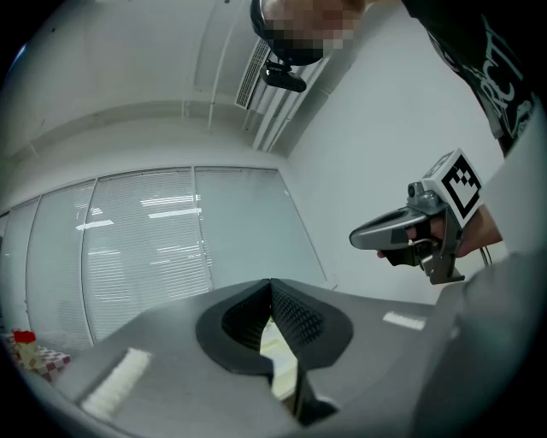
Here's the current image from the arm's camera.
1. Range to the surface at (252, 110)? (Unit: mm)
1509 mm.
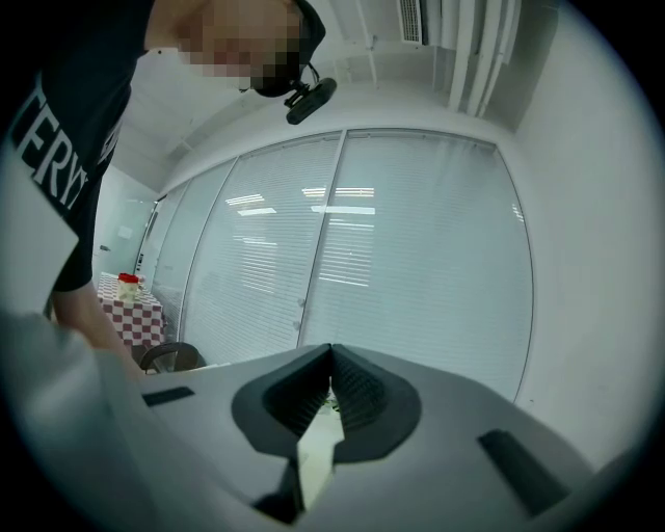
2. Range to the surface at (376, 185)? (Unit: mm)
790 mm.
